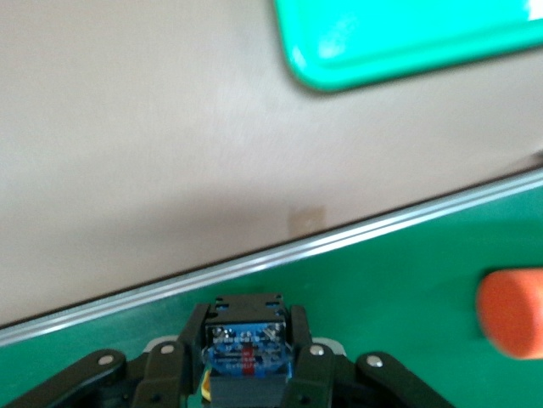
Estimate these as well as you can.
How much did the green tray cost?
I can't tell its price from the photo.

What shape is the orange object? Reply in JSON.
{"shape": "cylinder"}

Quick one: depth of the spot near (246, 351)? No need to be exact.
5 inches

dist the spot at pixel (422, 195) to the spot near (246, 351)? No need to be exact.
8 inches

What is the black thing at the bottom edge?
It looks like a black mechanical gripper with visible screws and a blue part in the middle.

